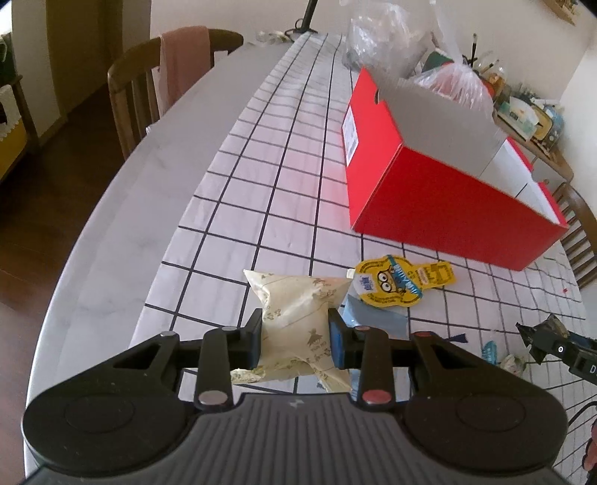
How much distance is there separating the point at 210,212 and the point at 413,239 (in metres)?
0.20

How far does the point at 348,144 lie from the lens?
0.33 m

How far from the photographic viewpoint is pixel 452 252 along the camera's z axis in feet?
0.92

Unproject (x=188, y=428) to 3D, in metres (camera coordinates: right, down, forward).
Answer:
(-0.023, 0.038, 0.047)

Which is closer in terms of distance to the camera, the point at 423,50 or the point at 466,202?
the point at 466,202

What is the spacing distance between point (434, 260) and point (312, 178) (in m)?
0.16

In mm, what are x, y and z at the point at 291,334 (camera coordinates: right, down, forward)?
(-2, 39, 124)

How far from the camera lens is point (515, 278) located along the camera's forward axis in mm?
292

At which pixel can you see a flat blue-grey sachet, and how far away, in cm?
(373, 317), 20.9 cm

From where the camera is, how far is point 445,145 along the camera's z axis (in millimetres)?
378

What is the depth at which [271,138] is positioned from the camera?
328 millimetres

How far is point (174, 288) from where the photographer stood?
0.642 ft

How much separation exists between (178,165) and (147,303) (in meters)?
0.16

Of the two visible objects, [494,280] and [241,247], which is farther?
[494,280]

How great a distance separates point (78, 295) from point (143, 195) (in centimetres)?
11.5

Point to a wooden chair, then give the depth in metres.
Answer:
(149, 86), 0.555 metres

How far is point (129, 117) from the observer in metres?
0.52

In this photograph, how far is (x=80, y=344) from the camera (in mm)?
150

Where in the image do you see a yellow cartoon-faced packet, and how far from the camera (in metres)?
(399, 282), 0.233 metres

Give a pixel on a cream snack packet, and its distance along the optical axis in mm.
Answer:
(295, 317), 126 mm

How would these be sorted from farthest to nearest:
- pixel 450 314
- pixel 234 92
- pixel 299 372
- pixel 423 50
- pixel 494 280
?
pixel 423 50
pixel 234 92
pixel 494 280
pixel 450 314
pixel 299 372
